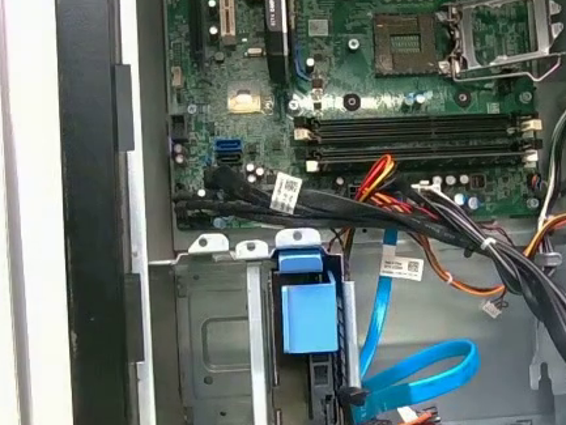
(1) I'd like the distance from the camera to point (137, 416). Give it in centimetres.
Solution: ~18.4 centimeters
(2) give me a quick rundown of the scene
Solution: It's a top-down look into an open computer case. A green motherboard with an open CPU socket and memory slots fills the top, with a bundle of black and coloured cables running across below it. The lower part has metal bracketry with a blue plastic piece and a looped blue cable.
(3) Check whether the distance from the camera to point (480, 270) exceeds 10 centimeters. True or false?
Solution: True
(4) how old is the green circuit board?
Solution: Can't tell from a photo.
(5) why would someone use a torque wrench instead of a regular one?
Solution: It lets you tighten a fastener to a set torque so it's neither too loose nor overtightened.
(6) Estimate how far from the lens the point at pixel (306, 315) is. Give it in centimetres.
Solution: ~19.8 centimeters
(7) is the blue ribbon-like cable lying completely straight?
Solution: No, it loops around.
